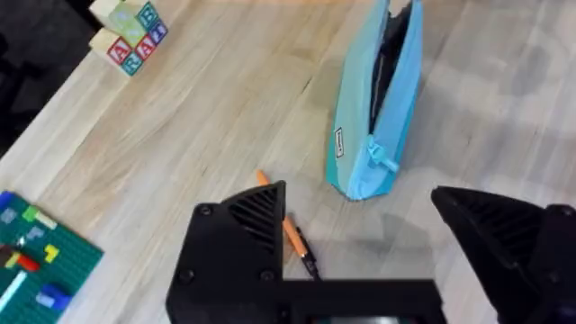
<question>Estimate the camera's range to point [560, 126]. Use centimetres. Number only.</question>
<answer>39.3</answer>
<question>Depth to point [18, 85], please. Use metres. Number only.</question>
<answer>1.430</answer>
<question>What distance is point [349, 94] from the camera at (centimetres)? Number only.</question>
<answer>35.2</answer>
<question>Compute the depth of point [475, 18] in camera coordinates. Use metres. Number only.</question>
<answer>0.447</answer>
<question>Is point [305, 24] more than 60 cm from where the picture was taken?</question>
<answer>no</answer>
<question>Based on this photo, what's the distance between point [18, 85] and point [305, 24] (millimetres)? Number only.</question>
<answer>1540</answer>
